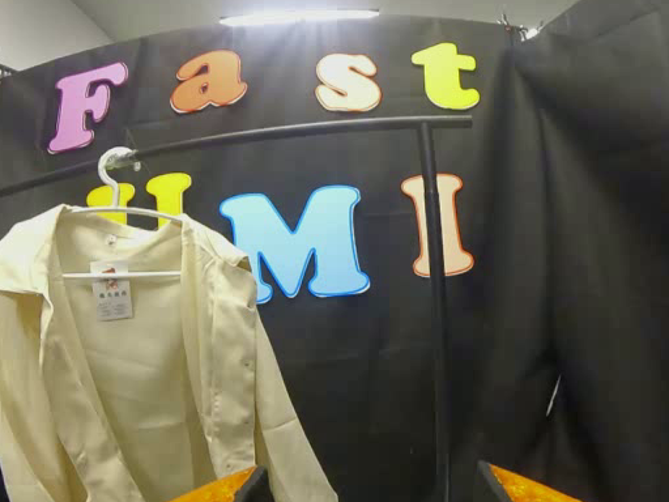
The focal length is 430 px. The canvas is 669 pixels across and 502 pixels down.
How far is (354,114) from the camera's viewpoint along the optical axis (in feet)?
4.014

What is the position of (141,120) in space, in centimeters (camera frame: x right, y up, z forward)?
(-61.3, 47.9, 117.3)

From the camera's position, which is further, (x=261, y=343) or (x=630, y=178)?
(x=630, y=178)

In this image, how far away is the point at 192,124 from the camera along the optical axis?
1.180 meters

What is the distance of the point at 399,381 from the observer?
1.153 metres

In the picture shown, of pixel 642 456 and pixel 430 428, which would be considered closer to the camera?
pixel 642 456

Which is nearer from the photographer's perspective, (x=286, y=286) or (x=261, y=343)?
(x=261, y=343)

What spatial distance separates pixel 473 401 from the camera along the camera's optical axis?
1.154 meters

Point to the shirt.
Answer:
[127,378]

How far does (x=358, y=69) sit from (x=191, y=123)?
0.557 metres

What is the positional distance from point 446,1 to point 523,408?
2.364m

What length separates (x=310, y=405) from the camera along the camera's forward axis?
111.8cm

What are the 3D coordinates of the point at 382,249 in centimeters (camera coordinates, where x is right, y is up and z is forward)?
(13.3, 0.7, 116.7)

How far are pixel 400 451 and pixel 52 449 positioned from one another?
3.400 feet

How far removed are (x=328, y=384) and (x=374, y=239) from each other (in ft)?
1.589

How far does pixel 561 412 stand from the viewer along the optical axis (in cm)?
102.0

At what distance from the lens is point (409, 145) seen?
3.992ft

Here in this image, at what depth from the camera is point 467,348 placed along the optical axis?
1.160 m
